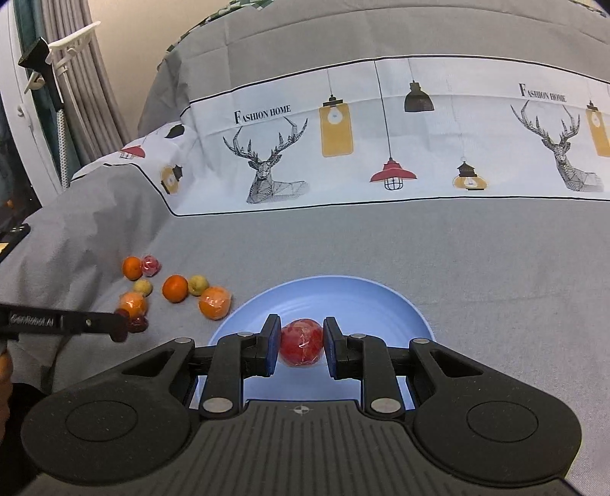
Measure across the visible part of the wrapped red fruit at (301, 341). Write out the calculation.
Physical size ≈ 2.7 cm
Edges: (301, 318), (301, 366)
Size in the image = 366 − 318 = 48 px
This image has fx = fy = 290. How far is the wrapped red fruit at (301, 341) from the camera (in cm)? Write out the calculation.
Depth = focal length × physical size ÷ size in the image = 290 × 2.7 ÷ 48 = 16.3 cm
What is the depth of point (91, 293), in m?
0.36
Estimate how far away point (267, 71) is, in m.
0.52
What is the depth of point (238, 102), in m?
0.56
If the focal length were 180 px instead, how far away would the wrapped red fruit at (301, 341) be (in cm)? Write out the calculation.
Depth = focal length × physical size ÷ size in the image = 180 × 2.7 ÷ 48 = 10.1 cm
